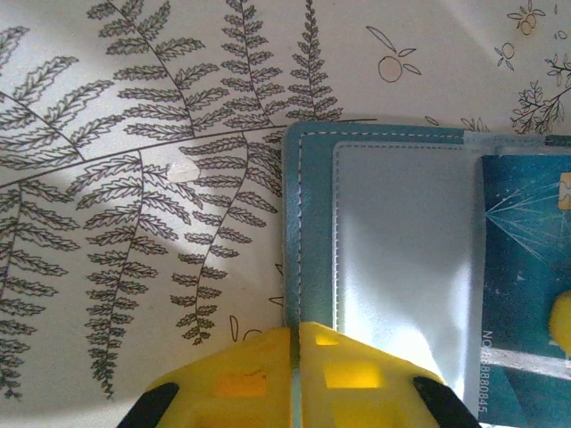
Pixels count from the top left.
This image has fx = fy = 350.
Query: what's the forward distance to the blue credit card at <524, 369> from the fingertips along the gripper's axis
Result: 9 millimeters more.
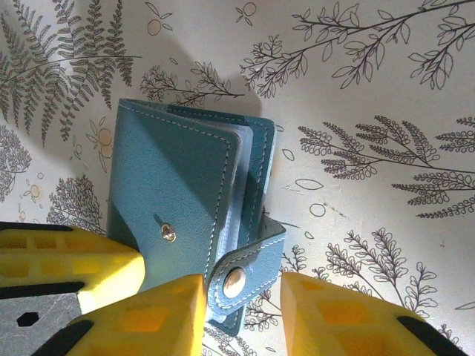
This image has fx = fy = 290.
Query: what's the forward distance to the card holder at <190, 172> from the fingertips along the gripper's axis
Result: 38 millimeters more.
